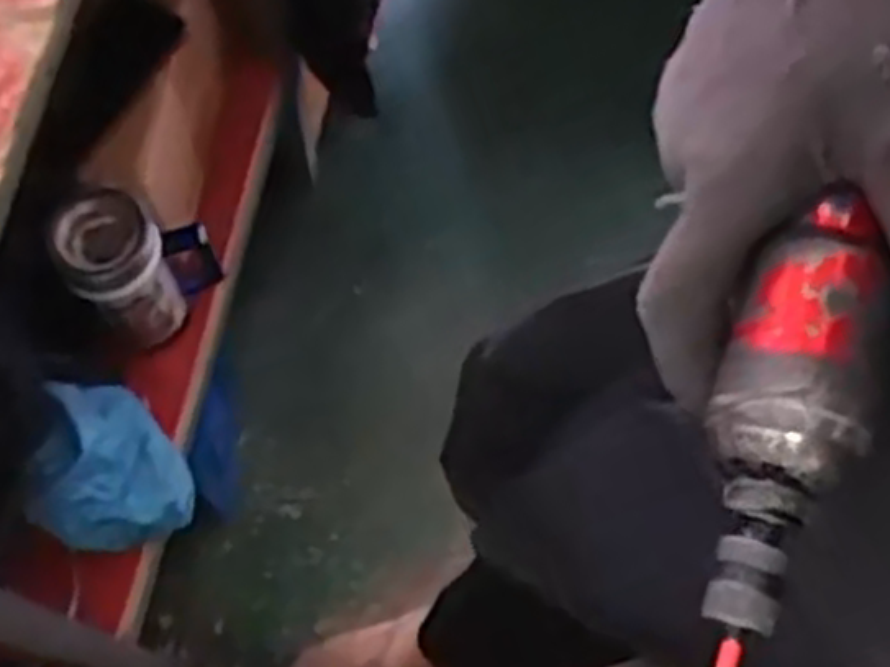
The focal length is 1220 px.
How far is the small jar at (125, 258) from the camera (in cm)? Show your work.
Endpoints: (78, 197), (162, 343)
Actual span ≈ 13.7 cm
Span in the image = sqrt((162 - 78)^2 + (343 - 197)^2) = 168 px
Depth = focal length * actual span / span in the image = 1220 * 13.7 / 168 = 99.5 cm
